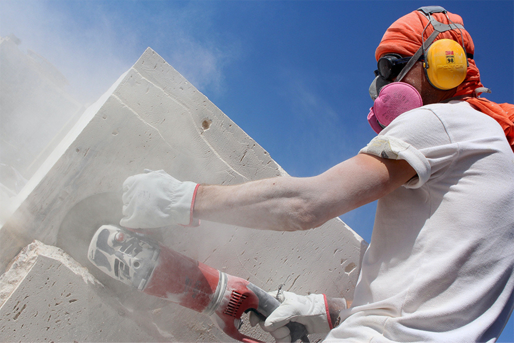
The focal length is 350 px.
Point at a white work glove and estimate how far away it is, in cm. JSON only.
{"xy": [157, 201], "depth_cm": 58.9}
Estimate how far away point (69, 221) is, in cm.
74.3
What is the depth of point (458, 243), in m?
0.495
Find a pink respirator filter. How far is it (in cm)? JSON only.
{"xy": [392, 103], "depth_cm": 66.4}
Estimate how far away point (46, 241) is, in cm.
72.2
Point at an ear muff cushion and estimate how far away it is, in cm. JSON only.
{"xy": [445, 64], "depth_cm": 63.0}
